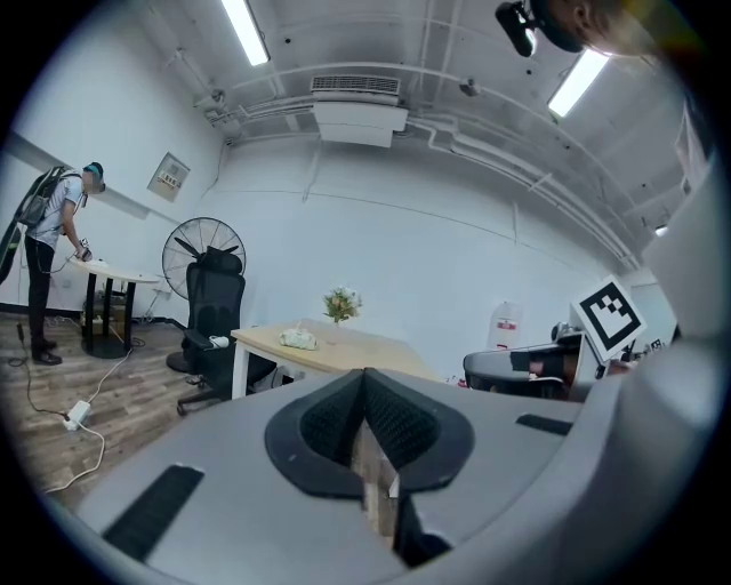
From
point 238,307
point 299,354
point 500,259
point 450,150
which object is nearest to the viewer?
point 299,354

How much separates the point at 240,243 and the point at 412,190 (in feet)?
6.34

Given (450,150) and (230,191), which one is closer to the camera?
(450,150)

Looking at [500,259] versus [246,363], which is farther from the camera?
[500,259]

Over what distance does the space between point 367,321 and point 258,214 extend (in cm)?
182.7

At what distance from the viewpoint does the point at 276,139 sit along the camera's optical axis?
76.96 inches

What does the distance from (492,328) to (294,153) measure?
10.758 ft

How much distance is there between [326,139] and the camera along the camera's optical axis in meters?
1.70

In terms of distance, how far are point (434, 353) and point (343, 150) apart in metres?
2.68

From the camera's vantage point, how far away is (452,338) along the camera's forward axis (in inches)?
62.93

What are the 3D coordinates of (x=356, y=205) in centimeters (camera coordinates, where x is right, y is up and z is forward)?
(-7.7, 92.4, 179.2)

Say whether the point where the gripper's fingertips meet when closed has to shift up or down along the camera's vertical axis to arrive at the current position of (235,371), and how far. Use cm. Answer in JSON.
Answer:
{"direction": "down", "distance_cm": 34.9}

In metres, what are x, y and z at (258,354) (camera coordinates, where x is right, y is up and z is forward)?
(-0.469, -0.296, 0.672)

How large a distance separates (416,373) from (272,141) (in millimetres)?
3340

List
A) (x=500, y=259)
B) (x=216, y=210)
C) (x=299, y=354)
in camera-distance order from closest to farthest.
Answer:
1. (x=299, y=354)
2. (x=500, y=259)
3. (x=216, y=210)

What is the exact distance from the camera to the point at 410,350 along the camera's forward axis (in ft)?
4.06

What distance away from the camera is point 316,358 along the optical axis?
682mm

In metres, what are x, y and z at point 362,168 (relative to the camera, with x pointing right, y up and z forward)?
(-0.016, 1.467, 1.855)

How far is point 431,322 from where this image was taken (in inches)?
63.81

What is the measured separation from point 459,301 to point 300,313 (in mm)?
1626

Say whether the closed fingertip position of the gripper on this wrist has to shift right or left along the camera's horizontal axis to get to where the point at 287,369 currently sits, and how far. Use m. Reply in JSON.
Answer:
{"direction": "left", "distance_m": 0.781}

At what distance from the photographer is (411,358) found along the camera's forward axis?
3.290 ft

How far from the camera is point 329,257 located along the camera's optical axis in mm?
1730

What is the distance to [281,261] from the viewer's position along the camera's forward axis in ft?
5.75

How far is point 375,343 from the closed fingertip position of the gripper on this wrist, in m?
1.19

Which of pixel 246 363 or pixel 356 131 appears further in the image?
pixel 356 131

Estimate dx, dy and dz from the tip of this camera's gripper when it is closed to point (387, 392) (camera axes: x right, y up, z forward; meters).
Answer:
(0.005, -0.002, -0.027)
